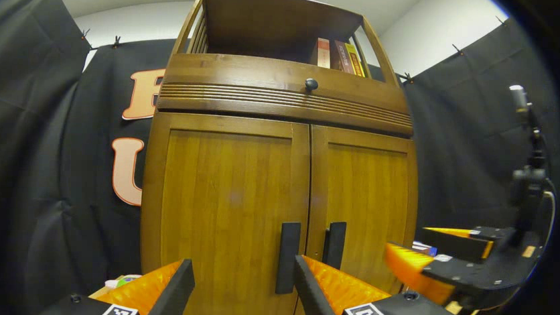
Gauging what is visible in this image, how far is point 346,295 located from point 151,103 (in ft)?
3.390

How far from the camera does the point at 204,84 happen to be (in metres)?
0.272

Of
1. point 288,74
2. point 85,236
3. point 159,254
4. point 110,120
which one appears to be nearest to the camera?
point 159,254

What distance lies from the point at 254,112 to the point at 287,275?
0.247m

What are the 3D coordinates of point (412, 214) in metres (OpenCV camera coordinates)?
(0.260, 0.116, 0.341)

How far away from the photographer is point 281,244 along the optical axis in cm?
24.5

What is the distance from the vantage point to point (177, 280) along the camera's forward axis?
94mm

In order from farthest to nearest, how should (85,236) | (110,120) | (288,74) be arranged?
(110,120), (85,236), (288,74)

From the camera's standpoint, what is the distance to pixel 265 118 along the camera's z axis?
0.286 meters

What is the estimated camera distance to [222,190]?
0.247 metres

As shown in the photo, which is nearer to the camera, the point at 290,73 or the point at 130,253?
the point at 290,73

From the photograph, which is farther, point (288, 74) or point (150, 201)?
point (288, 74)

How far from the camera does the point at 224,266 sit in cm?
23.1

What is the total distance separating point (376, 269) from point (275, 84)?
383mm

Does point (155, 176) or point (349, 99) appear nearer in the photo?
point (155, 176)

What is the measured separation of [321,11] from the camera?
1.694 feet

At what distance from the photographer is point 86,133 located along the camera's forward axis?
0.598 metres

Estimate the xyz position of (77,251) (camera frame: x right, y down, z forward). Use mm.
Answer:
(-706, 391, 431)

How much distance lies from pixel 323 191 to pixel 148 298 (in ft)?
0.844

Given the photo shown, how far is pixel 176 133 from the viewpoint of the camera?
0.246 meters

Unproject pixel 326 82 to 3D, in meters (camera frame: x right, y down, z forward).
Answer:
(0.077, -0.132, 0.314)

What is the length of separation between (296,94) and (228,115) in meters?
0.103

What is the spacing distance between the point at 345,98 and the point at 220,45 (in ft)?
2.139
